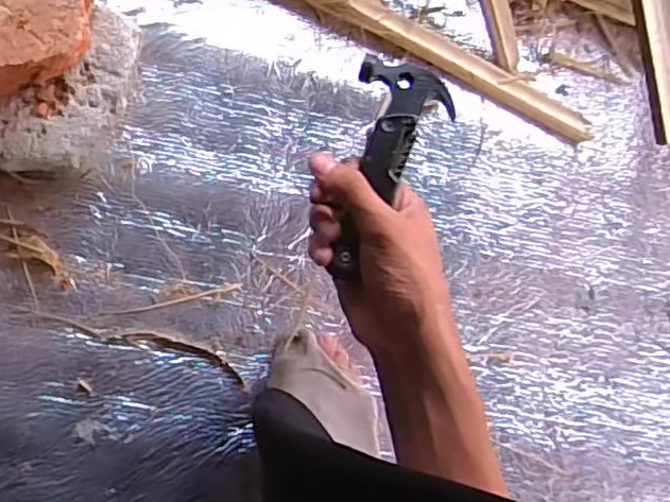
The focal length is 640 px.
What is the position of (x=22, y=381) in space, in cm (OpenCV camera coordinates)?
(-24.7, 10.3, 48.7)

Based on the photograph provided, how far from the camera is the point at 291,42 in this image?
21.01 inches

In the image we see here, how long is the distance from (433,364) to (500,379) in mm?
217

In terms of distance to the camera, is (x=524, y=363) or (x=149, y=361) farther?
(x=524, y=363)

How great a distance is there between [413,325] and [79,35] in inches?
10.49

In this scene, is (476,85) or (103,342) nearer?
(103,342)

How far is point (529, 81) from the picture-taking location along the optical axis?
23.37 inches

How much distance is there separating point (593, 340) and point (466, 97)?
24.4 cm

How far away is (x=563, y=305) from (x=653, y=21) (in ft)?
0.853

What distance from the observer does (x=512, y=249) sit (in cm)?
58.8

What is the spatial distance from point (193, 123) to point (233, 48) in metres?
0.073

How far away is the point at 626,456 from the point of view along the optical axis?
618mm

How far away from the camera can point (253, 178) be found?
1.734 feet

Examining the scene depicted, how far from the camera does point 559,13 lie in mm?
603

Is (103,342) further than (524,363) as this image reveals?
No

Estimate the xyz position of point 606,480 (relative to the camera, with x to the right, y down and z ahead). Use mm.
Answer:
(228, 193, 610)

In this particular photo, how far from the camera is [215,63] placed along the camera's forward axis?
0.509 metres

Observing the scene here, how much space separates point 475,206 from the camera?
578 millimetres

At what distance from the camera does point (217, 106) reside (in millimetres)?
517

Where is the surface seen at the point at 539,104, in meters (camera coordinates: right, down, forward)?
(0.181, -0.134, 0.592)

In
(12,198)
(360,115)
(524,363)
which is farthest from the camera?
(524,363)

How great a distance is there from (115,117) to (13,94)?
6.9cm

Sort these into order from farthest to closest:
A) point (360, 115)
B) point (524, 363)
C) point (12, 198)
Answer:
point (524, 363) → point (360, 115) → point (12, 198)
